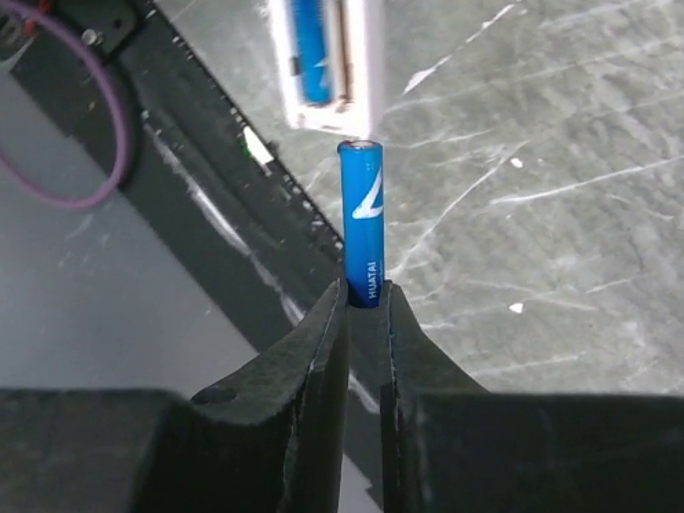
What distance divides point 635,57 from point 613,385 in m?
0.23

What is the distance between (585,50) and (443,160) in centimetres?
11.5

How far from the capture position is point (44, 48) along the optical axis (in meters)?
0.41

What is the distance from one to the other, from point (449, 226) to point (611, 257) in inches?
4.51

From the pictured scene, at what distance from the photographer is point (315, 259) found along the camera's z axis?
1.370ft

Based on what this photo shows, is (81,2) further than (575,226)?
Yes

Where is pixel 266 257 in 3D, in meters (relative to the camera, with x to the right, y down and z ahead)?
(-0.058, 0.001, 0.426)

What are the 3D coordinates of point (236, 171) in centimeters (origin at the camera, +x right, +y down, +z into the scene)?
(-7.9, -6.4, 41.1)

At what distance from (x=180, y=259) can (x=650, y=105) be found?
1.180 ft

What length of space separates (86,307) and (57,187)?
0.10m

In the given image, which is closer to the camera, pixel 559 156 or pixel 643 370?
pixel 559 156

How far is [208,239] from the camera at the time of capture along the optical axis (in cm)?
43.2

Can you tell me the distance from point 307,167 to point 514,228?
15.5 cm

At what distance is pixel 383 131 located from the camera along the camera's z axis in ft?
1.23

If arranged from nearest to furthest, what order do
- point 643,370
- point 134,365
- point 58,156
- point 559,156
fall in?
1. point 559,156
2. point 643,370
3. point 58,156
4. point 134,365

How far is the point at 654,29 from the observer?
1.024 feet

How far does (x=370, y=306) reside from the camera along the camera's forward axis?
13.3 cm

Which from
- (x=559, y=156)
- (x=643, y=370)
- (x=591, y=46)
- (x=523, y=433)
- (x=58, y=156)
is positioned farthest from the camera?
(x=58, y=156)

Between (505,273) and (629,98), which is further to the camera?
(505,273)

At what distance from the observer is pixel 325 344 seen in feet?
0.32

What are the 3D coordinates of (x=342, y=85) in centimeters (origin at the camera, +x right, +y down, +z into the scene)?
(0.0, -6.2, 19.3)

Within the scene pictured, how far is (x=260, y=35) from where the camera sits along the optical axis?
37.5cm

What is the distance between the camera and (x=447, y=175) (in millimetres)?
373
